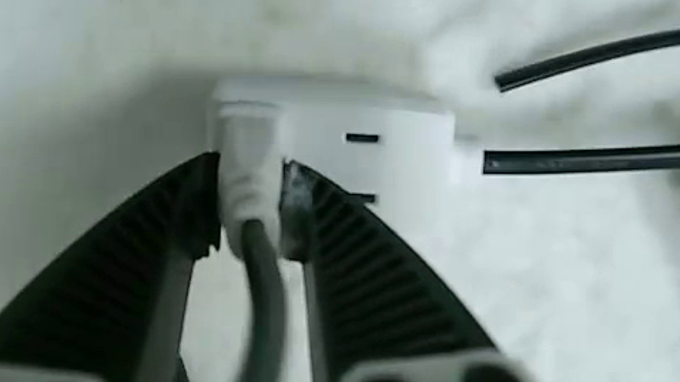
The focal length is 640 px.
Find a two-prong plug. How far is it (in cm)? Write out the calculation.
Location: (241, 146)
Endpoints: (218, 180), (280, 179)
Span in pixels = √((280 - 218)² + (180 - 179)²) = 62 px
Actual span ≈ 1.3 cm
Distance from the camera = focal length · actual span / span in pixels = 640 · 1.3 / 62 = 13.4 cm
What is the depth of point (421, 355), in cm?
8.6
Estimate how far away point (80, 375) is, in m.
0.081
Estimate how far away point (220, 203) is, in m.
0.128
